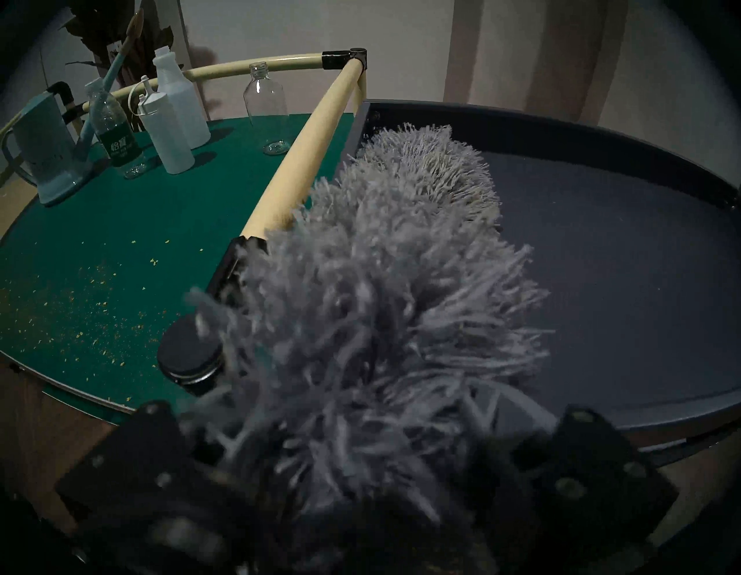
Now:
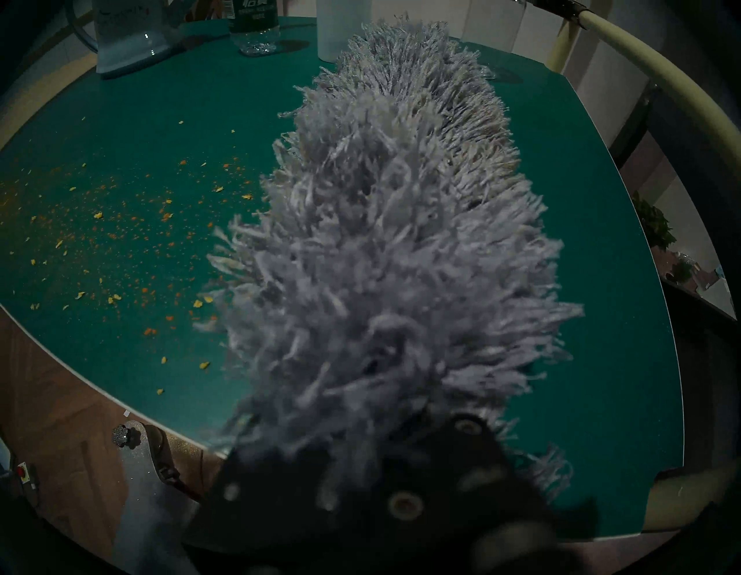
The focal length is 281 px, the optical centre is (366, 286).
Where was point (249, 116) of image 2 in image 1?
[114, 232]
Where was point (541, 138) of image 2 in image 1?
hidden
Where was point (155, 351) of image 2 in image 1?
[63, 358]
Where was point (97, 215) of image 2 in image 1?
[45, 304]
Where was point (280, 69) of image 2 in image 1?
[141, 189]
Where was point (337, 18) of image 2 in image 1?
[165, 148]
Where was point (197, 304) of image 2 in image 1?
[77, 337]
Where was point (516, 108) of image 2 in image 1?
hidden
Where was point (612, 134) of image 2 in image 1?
hidden
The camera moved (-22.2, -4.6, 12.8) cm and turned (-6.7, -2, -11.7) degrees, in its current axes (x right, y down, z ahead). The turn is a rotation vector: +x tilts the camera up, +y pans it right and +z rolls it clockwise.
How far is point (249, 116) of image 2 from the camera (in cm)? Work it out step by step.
In image 1: (114, 232)
Lens distortion: too large to triangulate
Depth by eye ≈ 21.6 cm
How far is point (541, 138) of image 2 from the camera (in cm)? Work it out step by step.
In image 1: hidden, so can't triangulate
Depth by eye ≈ 23.1 cm
